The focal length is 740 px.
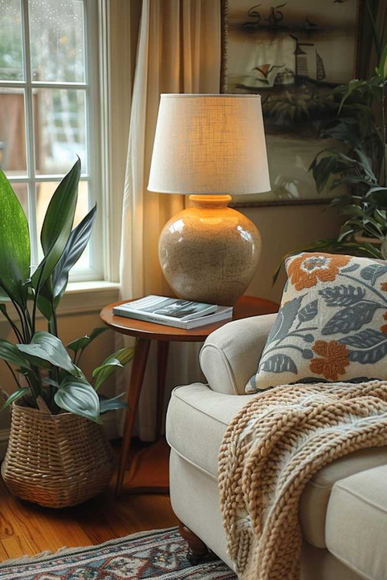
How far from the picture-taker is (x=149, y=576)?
2062 millimetres

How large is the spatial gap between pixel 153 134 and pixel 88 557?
57.8 inches

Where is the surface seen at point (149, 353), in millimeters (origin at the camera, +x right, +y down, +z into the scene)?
(-169, 244, 2873)

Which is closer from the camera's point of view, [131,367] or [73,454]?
[73,454]

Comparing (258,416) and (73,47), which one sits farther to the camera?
(73,47)

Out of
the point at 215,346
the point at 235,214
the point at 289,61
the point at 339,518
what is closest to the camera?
the point at 339,518

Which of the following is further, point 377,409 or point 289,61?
point 289,61

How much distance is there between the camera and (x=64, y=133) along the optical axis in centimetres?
279

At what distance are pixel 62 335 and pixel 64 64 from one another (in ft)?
3.28

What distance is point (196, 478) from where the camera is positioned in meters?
1.99

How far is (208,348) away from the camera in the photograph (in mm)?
2111

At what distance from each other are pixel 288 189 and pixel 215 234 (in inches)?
32.5

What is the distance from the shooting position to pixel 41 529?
2.32 meters

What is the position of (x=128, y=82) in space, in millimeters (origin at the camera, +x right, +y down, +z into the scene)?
(-235, -756, 2709)

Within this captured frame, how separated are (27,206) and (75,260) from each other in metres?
0.51

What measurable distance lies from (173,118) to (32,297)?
730 millimetres

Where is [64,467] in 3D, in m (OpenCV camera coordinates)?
(-0.41, 0.56, 2.36)

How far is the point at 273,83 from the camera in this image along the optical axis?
2990 millimetres

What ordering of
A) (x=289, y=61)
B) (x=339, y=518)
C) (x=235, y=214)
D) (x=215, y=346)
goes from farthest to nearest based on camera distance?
(x=289, y=61) → (x=235, y=214) → (x=215, y=346) → (x=339, y=518)

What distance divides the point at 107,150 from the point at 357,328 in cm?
128

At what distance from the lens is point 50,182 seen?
2.80 metres

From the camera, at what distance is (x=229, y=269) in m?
2.46

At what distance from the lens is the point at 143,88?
8.67 feet
